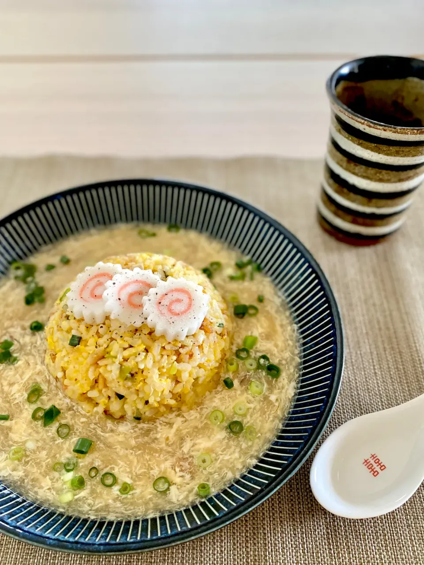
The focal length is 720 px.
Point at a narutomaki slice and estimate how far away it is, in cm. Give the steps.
Location: (176, 308)
Endpoints: (146, 322), (207, 294)
Span in the image = sqrt((207 - 146)**2 + (322 - 294)**2) = 67 px
Real span ~ 3.9 cm
Distance = focal length * real span / span in the image = 720 * 3.9 / 67 = 41.9 cm
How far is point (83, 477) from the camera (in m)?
0.403
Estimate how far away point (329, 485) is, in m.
0.395
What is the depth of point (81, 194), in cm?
51.2
